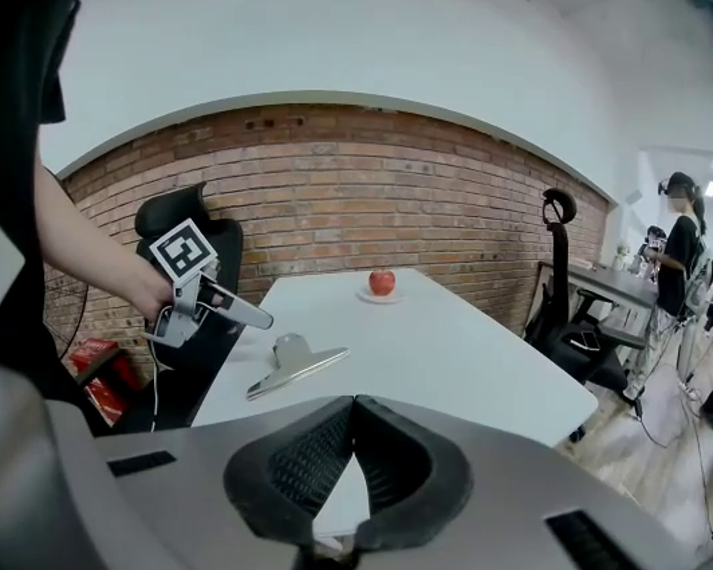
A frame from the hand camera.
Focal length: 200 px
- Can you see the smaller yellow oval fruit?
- No
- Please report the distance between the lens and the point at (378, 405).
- Approx. 8.9 centimetres
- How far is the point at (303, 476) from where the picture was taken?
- Approx. 5.9 centimetres
